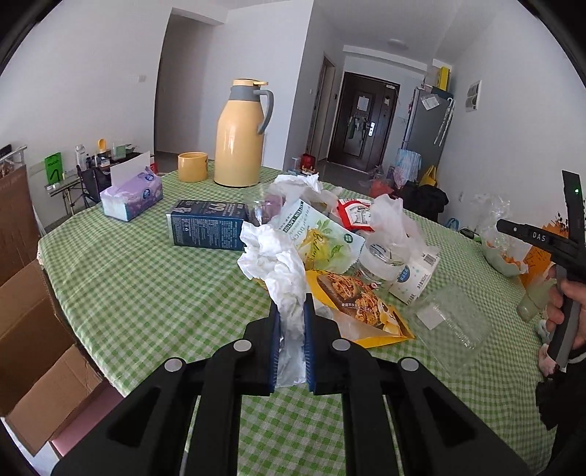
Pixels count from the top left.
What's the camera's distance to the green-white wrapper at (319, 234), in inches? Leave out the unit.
13.4

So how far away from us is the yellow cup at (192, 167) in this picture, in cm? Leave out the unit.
58.8

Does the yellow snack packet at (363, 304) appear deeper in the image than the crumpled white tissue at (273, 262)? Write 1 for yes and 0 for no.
1

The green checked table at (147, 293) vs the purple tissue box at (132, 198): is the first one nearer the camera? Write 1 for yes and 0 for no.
1

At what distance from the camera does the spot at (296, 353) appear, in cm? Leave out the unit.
10.6

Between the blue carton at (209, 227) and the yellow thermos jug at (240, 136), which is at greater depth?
yellow thermos jug

